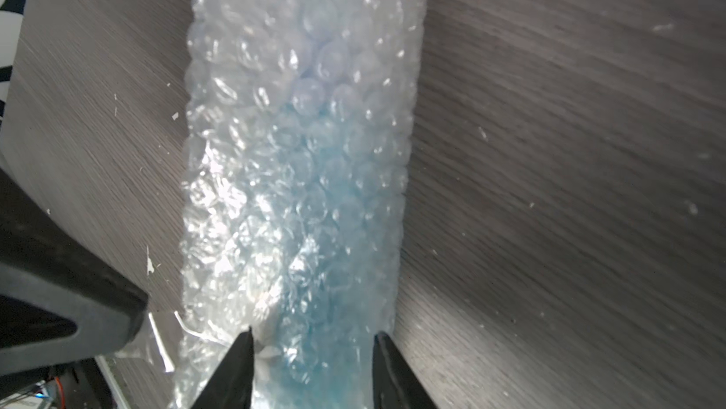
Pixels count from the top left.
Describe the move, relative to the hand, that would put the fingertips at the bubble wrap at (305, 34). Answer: 0.005 m left, 0.084 m up, 0.030 m forward.
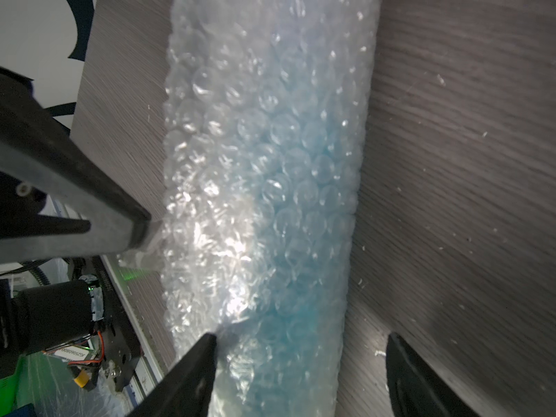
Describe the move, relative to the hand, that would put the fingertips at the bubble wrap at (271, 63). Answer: 0.011 m left, 0.093 m up, 0.020 m forward.
